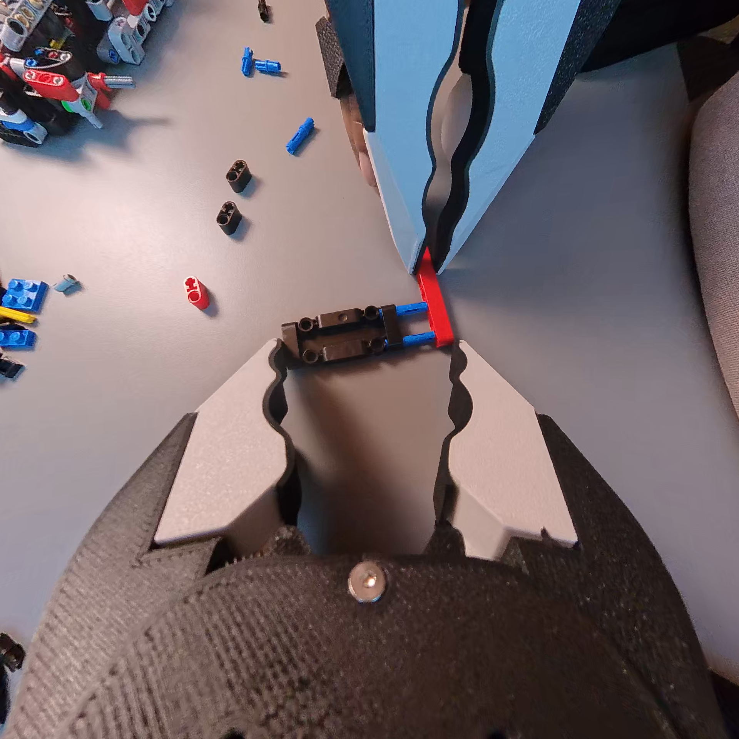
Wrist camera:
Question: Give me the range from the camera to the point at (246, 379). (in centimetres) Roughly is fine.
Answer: It's about 10 centimetres away.

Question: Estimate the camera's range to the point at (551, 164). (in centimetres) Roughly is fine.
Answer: I'd say 18 centimetres.

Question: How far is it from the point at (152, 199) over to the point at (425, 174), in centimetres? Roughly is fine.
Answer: Around 16 centimetres.

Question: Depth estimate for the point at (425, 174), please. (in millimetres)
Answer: About 119 millimetres from the camera.

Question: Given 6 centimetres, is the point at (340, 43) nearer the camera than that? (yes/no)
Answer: no

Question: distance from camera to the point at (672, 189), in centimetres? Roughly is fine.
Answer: Maybe 17 centimetres.

